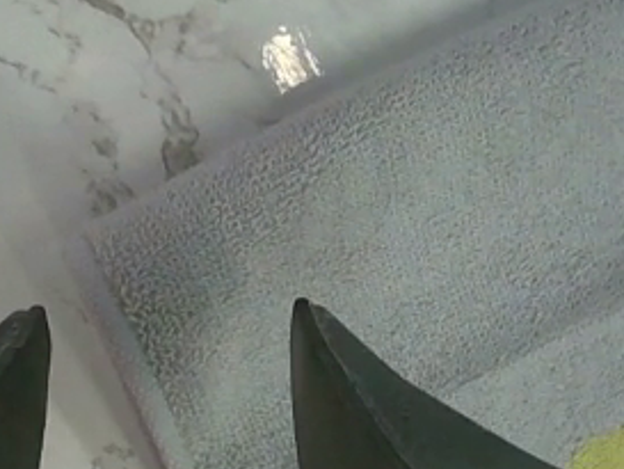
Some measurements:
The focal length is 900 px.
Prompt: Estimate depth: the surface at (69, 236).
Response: That's 174 mm.

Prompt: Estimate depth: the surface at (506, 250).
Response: That's 199 mm.

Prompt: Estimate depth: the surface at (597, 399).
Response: That's 215 mm.

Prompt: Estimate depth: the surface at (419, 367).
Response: That's 199 mm.

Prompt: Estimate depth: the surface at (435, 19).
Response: That's 188 mm.

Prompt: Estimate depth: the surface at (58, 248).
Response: That's 174 mm.

